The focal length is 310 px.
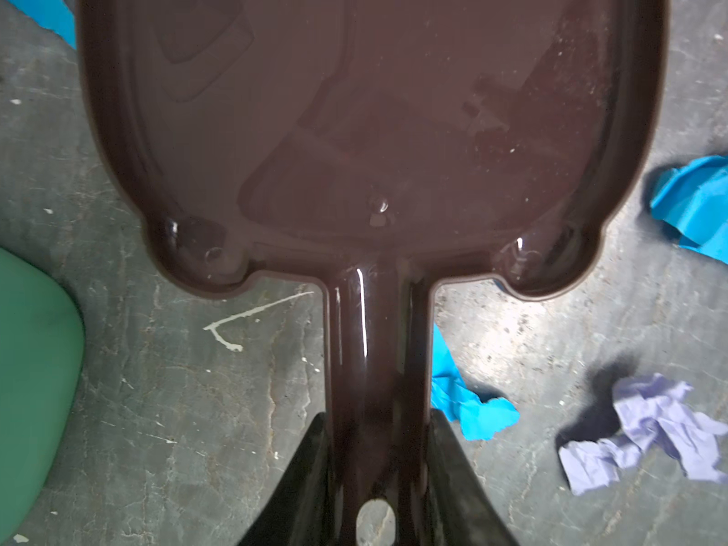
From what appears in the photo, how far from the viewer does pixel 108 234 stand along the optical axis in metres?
0.187

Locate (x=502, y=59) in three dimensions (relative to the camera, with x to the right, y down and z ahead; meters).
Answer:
(0.044, -0.063, 0.092)

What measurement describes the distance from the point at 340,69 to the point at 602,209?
0.291 feet

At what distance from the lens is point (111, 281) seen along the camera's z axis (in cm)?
19.2

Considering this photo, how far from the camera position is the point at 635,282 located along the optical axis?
0.162 metres

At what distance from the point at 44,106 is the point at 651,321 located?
1.185 ft

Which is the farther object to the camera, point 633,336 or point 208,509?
point 208,509

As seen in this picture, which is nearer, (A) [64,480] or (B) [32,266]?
(B) [32,266]

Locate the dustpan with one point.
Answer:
(369, 119)

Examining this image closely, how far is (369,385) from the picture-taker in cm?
8.3

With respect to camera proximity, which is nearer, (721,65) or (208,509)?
(721,65)

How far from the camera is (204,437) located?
203 millimetres

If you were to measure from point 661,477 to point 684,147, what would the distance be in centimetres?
17.9

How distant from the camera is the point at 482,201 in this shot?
9.0 centimetres

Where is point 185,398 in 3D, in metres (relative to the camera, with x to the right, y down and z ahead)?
(-0.111, 0.072, 0.200)

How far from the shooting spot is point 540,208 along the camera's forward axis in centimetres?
8.9

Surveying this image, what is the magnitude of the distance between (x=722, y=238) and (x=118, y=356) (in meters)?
0.347

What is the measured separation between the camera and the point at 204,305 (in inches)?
7.43
